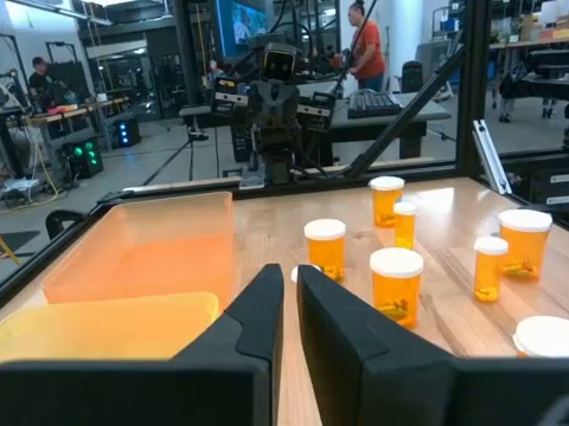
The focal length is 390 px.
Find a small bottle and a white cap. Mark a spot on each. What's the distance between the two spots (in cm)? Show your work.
Small bottle: pixel (491, 246), depth ≈ 35.3 cm
White cap: pixel (396, 262), depth ≈ 33.7 cm
Offset in the image plane ≈ 9.5 cm
Depth offset = 35.3 - 33.7 = 1.6 cm
Distance = sqrt(offset in the image plane^2 + depth offset^2) = sqrt(9.5^2 + 1.6^2) = 9.6 cm
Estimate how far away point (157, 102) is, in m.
4.943
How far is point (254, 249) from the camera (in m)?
0.547
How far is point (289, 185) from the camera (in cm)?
75.4
